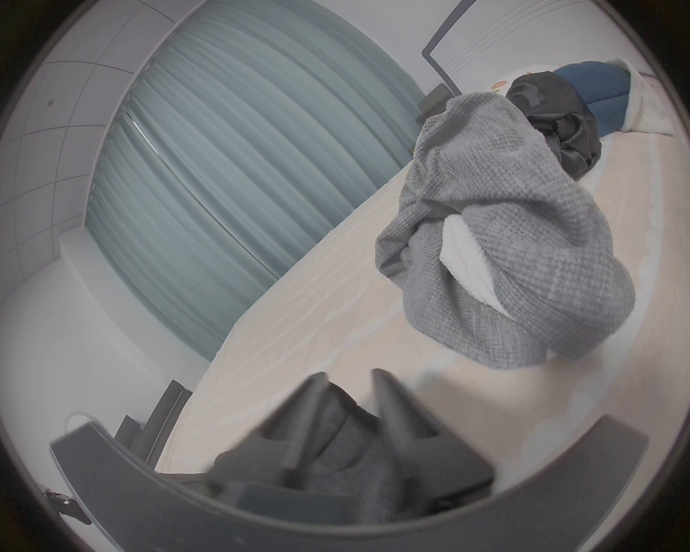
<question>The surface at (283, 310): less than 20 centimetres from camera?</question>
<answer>no</answer>
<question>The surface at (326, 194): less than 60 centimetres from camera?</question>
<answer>no</answer>
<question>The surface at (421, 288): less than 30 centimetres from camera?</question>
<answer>yes</answer>
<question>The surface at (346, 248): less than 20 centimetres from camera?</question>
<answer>no</answer>
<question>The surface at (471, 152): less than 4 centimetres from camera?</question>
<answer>no</answer>
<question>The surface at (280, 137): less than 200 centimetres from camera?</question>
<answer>yes</answer>
